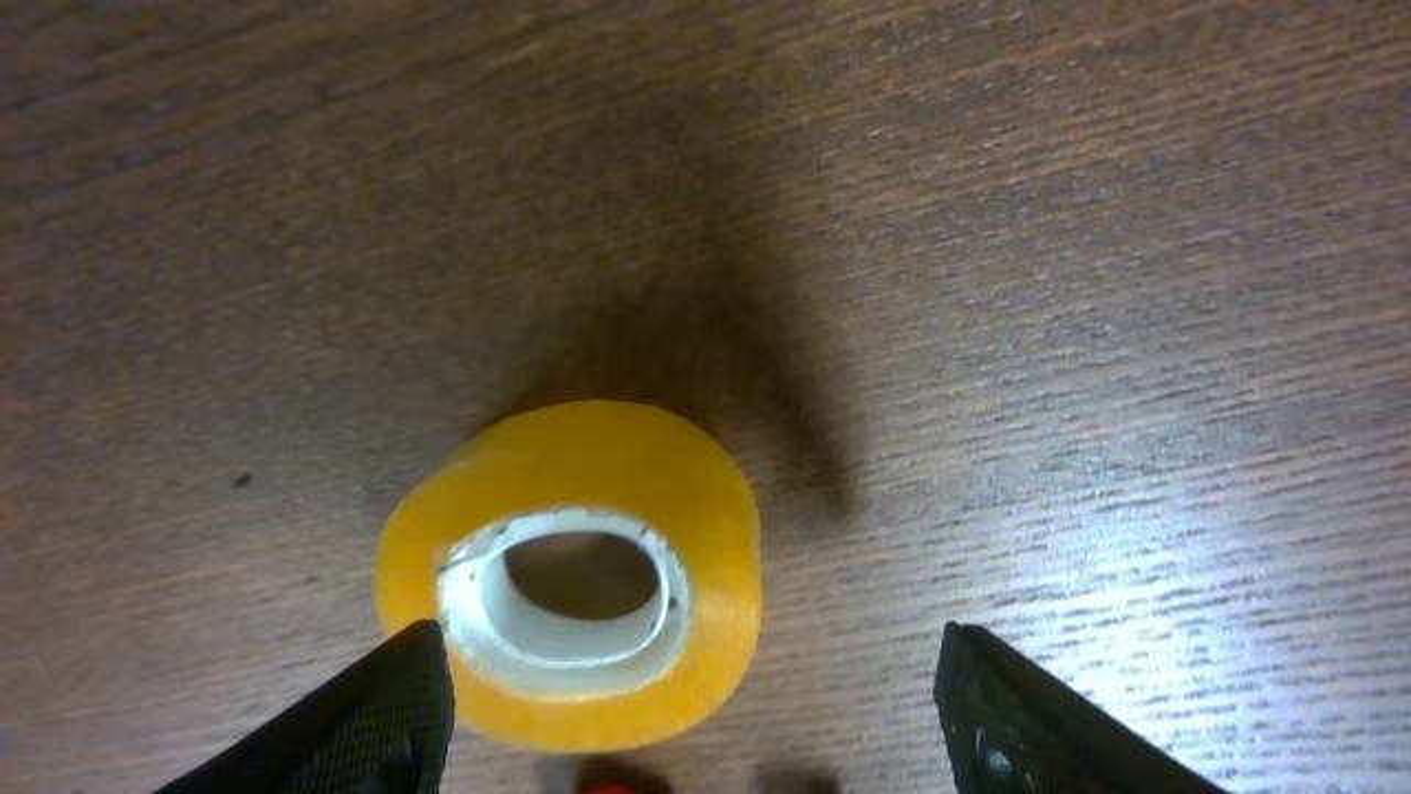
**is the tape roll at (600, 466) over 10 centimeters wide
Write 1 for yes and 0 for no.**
0

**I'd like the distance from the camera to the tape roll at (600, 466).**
approximately 99 millimeters

